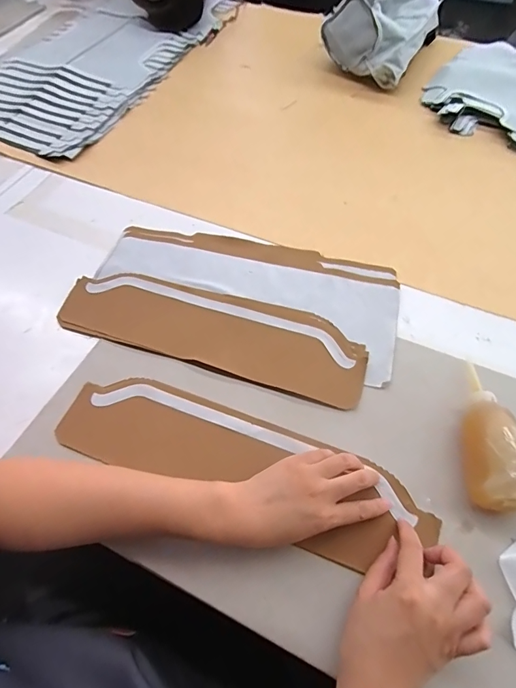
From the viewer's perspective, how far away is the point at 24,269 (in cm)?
59.1

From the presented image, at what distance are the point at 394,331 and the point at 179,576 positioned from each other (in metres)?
0.38

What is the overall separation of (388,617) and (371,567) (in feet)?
0.17

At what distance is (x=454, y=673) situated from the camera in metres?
0.34

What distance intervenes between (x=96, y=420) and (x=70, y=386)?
5.9 cm

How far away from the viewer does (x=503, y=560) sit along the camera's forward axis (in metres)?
0.38

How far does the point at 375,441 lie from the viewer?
44.6cm

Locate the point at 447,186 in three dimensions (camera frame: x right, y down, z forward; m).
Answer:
(0.330, -0.274, 0.687)

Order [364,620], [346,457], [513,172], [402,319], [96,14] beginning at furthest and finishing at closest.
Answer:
[96,14], [513,172], [402,319], [346,457], [364,620]

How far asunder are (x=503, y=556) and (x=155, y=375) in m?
0.42

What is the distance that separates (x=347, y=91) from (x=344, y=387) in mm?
694

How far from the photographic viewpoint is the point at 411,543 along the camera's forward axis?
1.153 ft

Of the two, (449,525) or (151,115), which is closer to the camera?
(449,525)

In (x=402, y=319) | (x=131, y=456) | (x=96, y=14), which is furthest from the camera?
(x=96, y=14)

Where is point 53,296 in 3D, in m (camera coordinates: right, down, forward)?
(-0.290, -0.068, 0.563)

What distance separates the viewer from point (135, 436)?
1.497 ft

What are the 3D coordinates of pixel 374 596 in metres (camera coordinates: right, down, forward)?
(0.099, 0.215, 0.335)

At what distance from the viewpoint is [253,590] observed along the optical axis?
37.2 cm

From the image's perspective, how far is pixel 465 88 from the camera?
80.0 cm

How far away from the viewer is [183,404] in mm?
480

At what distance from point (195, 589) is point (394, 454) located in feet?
0.80

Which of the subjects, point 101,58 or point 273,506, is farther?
point 101,58

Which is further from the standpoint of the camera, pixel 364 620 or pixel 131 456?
pixel 131 456
